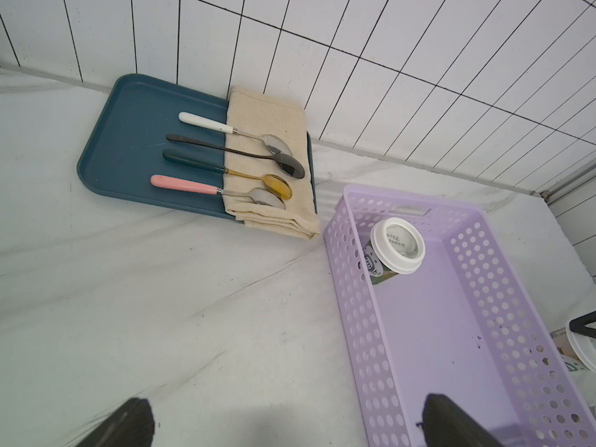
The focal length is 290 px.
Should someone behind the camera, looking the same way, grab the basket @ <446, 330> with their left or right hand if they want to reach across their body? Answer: Left.
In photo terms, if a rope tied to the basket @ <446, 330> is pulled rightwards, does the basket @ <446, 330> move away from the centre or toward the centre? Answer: Away from the centre.
